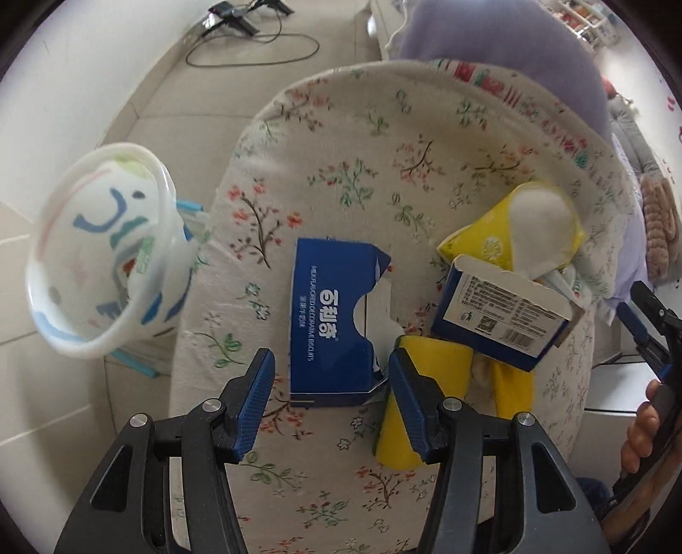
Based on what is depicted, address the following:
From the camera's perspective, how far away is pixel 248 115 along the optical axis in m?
0.538

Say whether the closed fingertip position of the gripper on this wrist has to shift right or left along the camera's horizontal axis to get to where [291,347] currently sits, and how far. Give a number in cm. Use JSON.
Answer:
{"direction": "left", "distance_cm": 2.3}

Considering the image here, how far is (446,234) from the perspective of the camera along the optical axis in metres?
0.215

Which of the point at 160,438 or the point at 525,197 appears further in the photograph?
the point at 525,197

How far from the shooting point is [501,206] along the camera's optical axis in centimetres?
15.1

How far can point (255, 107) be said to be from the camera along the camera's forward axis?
1.793 feet

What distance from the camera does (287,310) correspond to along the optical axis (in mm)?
167

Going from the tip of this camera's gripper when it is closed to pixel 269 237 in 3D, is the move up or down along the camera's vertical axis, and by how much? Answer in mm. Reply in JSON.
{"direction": "up", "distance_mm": 68}

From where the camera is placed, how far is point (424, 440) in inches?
2.67

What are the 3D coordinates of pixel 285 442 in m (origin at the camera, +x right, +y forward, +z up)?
(-0.032, 0.152, -0.105)

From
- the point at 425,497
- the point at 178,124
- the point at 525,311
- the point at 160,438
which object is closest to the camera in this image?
the point at 160,438

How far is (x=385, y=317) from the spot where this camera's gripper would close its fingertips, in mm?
66

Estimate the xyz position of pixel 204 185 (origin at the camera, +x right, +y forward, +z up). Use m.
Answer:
(-0.279, 0.487, 0.220)

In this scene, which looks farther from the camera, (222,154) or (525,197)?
(222,154)

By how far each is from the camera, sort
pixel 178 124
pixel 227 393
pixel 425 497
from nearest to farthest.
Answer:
pixel 227 393 → pixel 425 497 → pixel 178 124

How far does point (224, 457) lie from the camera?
0.064 meters

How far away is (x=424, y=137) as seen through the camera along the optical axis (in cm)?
20.9

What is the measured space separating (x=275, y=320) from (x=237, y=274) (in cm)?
3.9

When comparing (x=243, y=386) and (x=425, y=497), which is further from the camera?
(x=425, y=497)

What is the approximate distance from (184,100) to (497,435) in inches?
33.34

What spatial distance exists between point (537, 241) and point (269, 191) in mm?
199

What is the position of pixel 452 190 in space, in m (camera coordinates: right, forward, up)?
(0.117, 0.226, 0.095)

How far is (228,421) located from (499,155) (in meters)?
0.278

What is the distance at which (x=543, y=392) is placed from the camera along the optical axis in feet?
0.776

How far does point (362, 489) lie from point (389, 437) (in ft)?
0.224

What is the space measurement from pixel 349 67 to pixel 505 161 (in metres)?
0.169

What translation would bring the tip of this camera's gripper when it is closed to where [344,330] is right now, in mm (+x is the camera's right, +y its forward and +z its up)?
(7, 22, 9)
